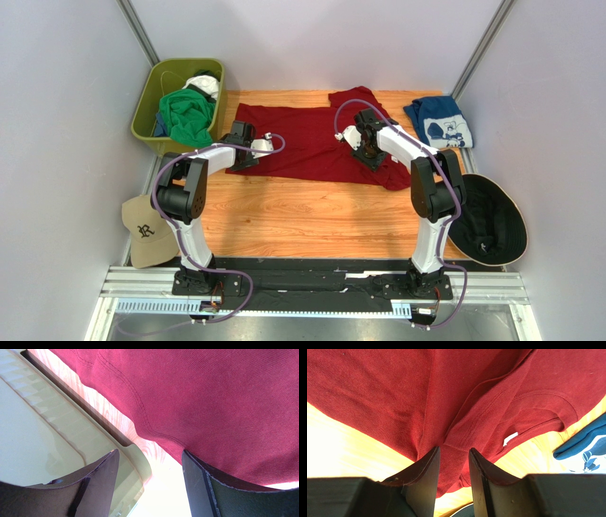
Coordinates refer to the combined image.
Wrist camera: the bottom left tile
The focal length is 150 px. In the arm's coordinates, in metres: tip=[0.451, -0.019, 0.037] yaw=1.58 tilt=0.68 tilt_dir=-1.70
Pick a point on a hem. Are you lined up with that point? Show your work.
Hem: pixel (140, 413)
Spot straight below the gripper: (160, 444)
Gap right in the picture: about -0.022 m
Gap up in the picture: about 0.032 m
Picture right, in the arm's axes = (cos(yaw), sin(yaw)) = (cos(1.58), sin(1.58)) = (-0.009, 1.000)
Picture up, in the arm's axes = (-sin(yaw), cos(yaw)) = (-1.000, -0.009)
Move = gap right * picture right + gap up * picture up = -0.022 * (-0.009, 1.000) + 0.032 * (-1.000, -0.009) = (-0.032, -0.022) m
Target = tip + move = (0.451, -0.019) + (-0.032, -0.022) = (0.419, -0.041) m
Length of the move = sqrt((-0.032)^2 + (-0.022)^2) = 0.039 m
Lined up (within 0.02 m)? 0.039 >= 0.02, so no
